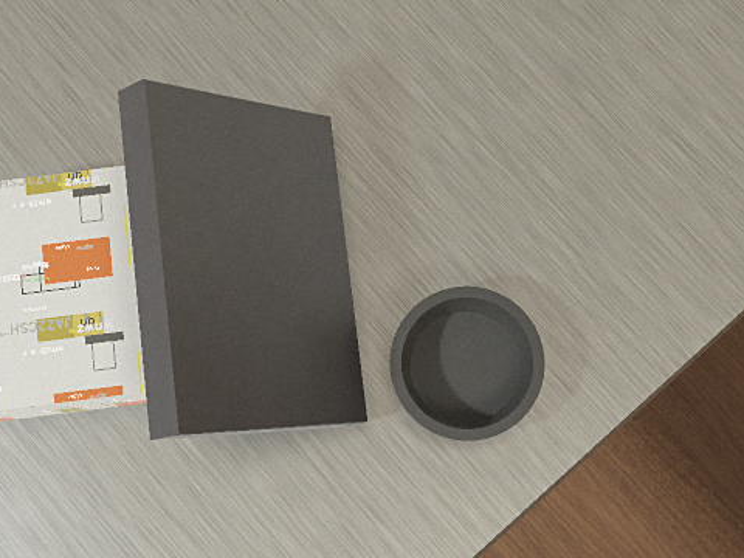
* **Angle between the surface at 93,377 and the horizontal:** 0 degrees
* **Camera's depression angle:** 80 degrees
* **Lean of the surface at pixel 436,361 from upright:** 90 degrees
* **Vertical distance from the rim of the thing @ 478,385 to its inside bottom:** 1.5 cm
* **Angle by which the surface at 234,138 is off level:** 48 degrees
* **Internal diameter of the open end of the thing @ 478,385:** 5.4 cm
